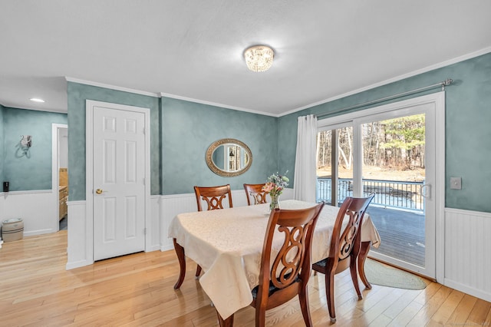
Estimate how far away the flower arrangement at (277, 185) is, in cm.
215.6
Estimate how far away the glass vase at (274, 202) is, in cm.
220.0
